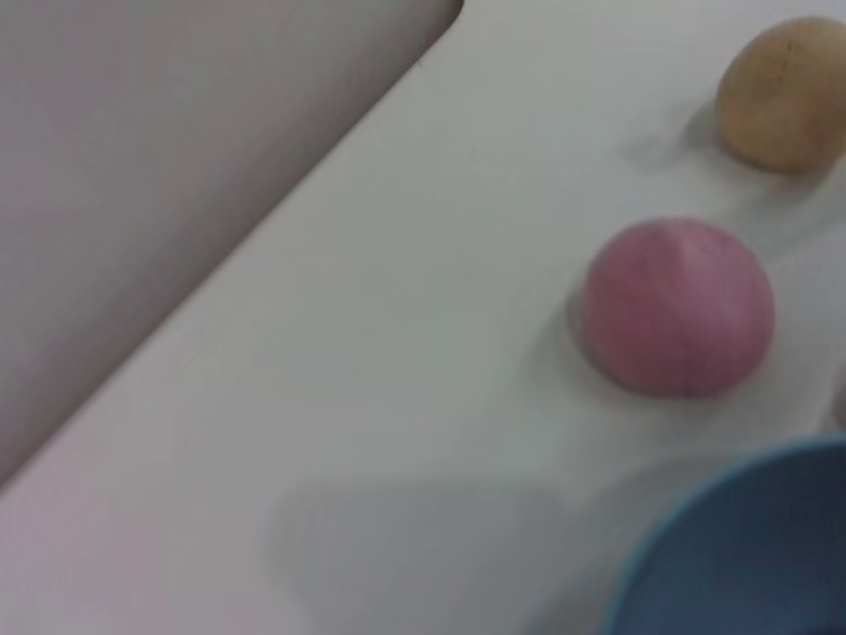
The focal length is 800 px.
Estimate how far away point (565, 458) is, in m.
0.289
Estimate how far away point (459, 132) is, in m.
0.376
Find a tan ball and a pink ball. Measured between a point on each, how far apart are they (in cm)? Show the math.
Tan ball: pixel (787, 94), depth ≈ 31.2 cm
Pink ball: pixel (677, 306), depth ≈ 26.8 cm
Gap across the image ≈ 9.9 cm
Depth gap = 31.2 − 26.8 = 4.4 cm
Total distance = √(gap across the image² + depth gap²) = √(9.9² + 4.4²) = 10.8 cm
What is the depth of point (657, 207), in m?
0.338
